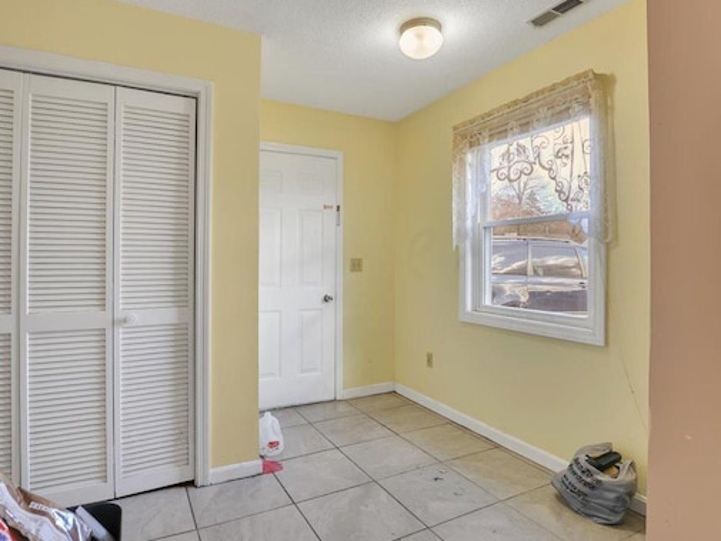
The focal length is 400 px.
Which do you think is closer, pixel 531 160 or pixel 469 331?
pixel 531 160

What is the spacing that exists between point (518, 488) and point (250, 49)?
109 inches

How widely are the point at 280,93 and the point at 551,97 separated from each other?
1.88 metres

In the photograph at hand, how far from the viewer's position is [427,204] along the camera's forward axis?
330 cm

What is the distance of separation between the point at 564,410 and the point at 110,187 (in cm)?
266

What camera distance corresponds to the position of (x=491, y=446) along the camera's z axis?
8.60 feet

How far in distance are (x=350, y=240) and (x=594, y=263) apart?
192 cm

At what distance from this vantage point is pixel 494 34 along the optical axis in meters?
2.23

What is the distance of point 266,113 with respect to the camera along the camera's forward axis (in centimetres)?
312

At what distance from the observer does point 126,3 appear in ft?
6.22

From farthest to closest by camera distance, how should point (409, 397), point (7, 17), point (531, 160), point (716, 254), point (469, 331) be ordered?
point (409, 397) > point (469, 331) > point (531, 160) > point (7, 17) > point (716, 254)

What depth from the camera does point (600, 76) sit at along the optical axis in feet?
6.79

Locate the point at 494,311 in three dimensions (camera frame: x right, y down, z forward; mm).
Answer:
(903, 279, 2742)

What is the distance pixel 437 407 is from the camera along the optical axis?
10.4 ft

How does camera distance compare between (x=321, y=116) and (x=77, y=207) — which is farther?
(x=321, y=116)

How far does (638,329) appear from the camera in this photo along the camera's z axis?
1.95 metres

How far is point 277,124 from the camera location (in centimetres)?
316

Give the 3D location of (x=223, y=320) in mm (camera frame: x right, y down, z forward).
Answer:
(-746, 270, 2133)

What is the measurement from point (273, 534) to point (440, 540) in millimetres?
715

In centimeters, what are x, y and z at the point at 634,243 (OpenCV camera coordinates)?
(130, -13, 196)

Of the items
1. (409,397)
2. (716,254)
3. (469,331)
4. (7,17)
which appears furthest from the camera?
(409,397)

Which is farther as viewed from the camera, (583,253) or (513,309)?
(513,309)

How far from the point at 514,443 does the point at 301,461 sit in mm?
1320
